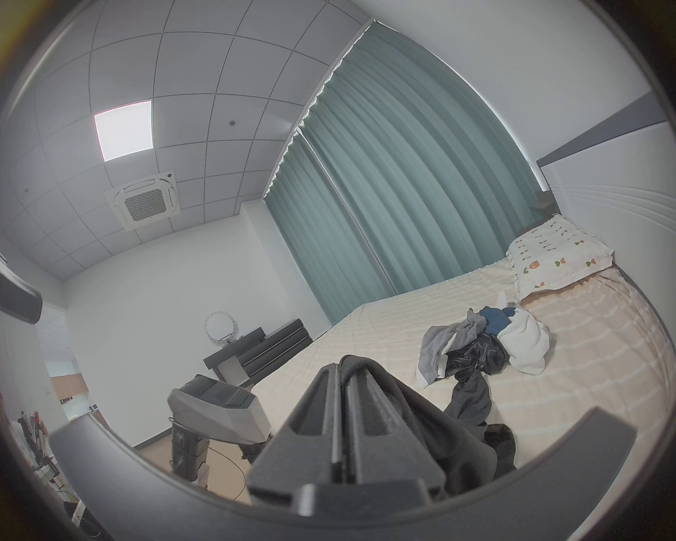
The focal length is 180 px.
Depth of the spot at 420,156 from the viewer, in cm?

Its depth is about 137.0 cm.

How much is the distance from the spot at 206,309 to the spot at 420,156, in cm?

Somewhere around 352.4 cm.

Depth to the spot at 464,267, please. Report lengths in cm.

147.4 cm.

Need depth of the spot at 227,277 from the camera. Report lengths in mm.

Roughly 2912 mm from the viewpoint.

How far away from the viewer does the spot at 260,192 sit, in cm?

Looks like 316.8 cm.

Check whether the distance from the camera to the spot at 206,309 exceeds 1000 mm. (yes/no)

Yes

